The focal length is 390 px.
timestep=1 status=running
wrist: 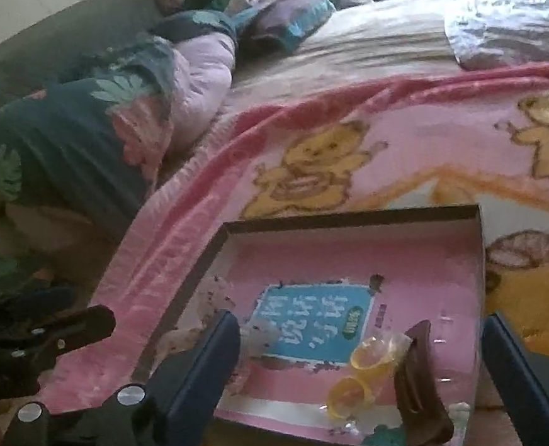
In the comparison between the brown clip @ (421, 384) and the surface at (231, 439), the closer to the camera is the brown clip @ (421, 384).
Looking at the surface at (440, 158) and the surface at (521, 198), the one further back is the surface at (440, 158).
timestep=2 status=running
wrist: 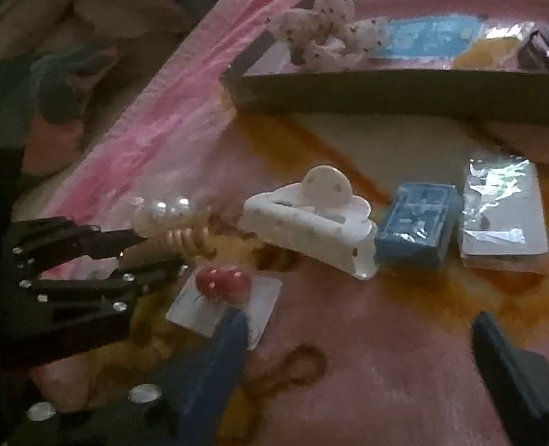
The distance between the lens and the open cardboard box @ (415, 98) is 23.4 centimetres.
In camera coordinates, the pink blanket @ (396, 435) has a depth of 13.2 centimetres.
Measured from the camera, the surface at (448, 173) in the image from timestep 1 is 41.7 centimetres away.
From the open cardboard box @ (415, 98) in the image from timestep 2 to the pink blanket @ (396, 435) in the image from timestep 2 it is 20.2 centimetres.
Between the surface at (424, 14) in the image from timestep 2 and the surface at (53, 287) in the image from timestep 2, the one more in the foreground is the surface at (53, 287) in the image from timestep 2.
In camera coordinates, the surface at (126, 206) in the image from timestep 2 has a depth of 33.2 centimetres.
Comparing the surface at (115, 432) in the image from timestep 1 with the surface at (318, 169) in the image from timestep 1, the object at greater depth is the surface at (318, 169) in the image from timestep 1.
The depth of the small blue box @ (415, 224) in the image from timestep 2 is 16.0 centimetres.
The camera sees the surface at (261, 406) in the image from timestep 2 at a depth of 16.6 centimetres.
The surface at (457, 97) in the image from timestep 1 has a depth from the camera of 53.1 centimetres.
